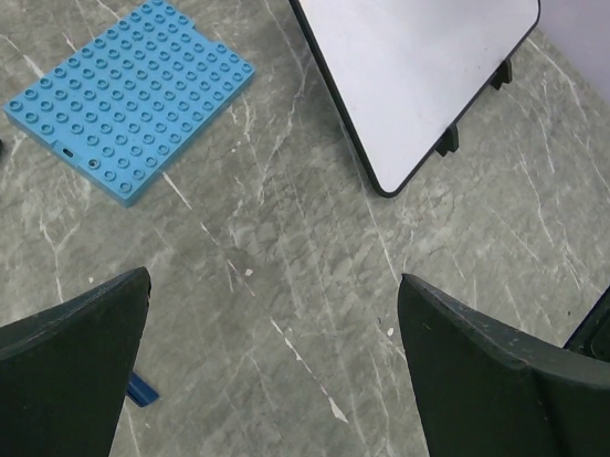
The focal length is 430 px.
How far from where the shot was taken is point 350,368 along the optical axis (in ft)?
1.245

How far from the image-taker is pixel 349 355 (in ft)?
1.255

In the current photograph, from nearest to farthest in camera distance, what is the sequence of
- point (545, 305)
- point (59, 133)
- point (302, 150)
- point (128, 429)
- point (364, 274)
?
1. point (128, 429)
2. point (59, 133)
3. point (364, 274)
4. point (302, 150)
5. point (545, 305)

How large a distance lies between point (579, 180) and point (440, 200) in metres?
0.223

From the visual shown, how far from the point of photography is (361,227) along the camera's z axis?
432mm

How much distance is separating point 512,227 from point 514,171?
0.257 ft

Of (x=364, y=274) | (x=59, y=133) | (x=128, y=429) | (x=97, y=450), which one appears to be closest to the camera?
(x=97, y=450)

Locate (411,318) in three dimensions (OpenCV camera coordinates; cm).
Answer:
(3.3, 2.8, 13.5)

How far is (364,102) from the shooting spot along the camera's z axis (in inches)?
15.12

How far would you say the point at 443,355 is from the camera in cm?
10.6

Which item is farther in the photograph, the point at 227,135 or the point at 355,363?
the point at 227,135

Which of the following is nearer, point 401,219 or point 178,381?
point 178,381

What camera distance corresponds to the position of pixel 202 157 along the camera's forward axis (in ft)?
1.326

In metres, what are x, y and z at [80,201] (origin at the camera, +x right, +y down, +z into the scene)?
(-0.189, -0.023, 0.355)

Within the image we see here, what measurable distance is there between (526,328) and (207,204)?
0.348 m

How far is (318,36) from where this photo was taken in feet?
1.115

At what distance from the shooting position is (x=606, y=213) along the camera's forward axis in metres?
0.555

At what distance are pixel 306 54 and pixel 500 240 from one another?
11.80 inches

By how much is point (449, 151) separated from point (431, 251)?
131 mm

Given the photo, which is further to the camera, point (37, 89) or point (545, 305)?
point (545, 305)

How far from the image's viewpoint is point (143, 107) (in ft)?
1.254

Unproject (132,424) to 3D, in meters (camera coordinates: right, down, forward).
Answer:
(-0.128, 0.145, 0.312)

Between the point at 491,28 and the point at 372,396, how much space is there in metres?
0.442
